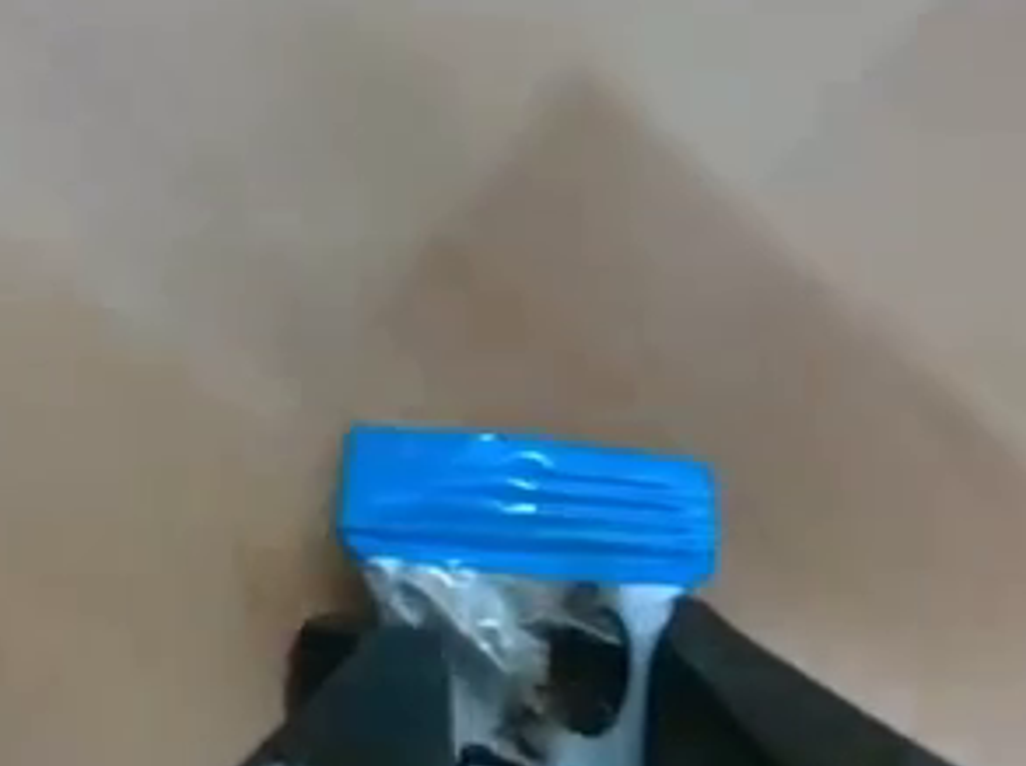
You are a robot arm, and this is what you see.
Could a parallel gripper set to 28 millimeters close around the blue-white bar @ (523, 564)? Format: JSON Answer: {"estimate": true}
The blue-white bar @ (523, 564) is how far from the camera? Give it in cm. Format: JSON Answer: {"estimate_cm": 9.7}
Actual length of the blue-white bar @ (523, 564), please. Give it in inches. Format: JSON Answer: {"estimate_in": 1.3}
